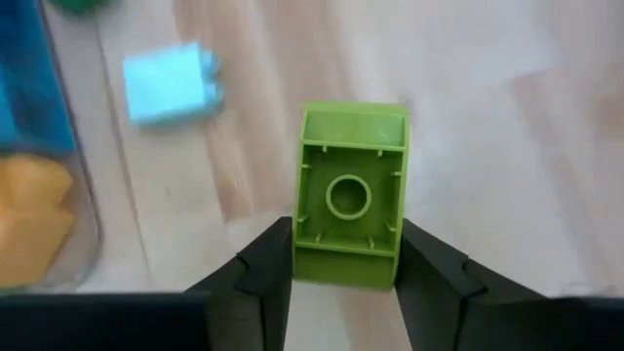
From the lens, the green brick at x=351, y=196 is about 9.7 cm away.
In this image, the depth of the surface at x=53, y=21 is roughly 17.9 cm.
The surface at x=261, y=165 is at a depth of 15.8 cm.
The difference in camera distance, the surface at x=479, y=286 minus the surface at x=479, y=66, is -9.0 cm.
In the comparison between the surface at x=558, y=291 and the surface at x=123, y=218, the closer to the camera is the surface at x=558, y=291.
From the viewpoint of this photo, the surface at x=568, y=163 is 14.4 cm away.
